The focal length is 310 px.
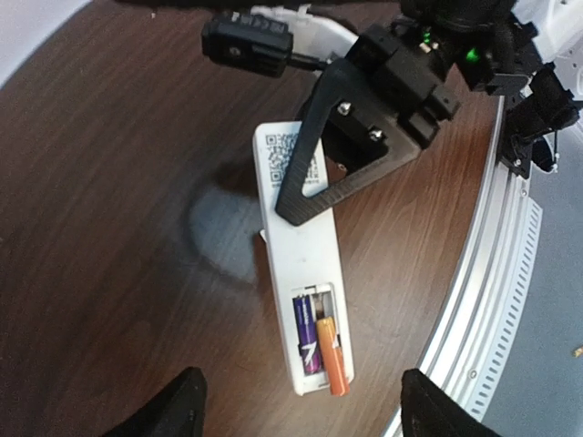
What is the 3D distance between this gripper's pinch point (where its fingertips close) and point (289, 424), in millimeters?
218

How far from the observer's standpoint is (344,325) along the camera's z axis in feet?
0.520

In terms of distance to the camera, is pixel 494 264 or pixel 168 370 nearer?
pixel 168 370

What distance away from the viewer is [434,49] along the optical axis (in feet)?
0.532

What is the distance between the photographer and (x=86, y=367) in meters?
0.238

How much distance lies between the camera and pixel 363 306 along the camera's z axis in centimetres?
30.1

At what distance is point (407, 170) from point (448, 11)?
0.737ft

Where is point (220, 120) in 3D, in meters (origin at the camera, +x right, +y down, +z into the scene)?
(-0.088, -0.121, 0.325)

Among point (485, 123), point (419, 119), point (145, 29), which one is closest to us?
point (419, 119)

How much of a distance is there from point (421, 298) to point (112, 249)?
33.1 centimetres

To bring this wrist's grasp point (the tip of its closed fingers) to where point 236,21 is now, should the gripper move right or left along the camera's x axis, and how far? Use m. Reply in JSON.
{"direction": "left", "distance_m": 0.036}

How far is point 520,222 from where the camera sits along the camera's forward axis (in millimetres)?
365

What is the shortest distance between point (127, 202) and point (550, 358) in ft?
1.959

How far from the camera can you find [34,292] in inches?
9.55

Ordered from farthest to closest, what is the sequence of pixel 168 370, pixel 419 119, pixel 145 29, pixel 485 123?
pixel 485 123, pixel 145 29, pixel 168 370, pixel 419 119

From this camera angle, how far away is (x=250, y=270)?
0.955 ft

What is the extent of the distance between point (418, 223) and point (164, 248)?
0.276 meters

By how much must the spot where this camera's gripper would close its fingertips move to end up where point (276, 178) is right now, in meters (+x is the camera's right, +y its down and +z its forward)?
(-0.013, -0.078, 0.059)

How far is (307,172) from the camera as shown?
0.149 metres

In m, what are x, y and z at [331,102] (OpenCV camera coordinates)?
(0.016, -0.062, 0.142)

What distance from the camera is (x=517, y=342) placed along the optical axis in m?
0.319

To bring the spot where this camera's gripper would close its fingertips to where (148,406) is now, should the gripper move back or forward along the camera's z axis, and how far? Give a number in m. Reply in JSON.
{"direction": "back", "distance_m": 0.028}

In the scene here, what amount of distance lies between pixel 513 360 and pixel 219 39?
463mm

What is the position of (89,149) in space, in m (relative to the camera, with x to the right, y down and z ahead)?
(-0.243, -0.091, 0.291)

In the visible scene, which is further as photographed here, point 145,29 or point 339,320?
point 145,29

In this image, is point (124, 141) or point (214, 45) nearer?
point (214, 45)

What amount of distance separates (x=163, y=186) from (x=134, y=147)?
6.2 centimetres
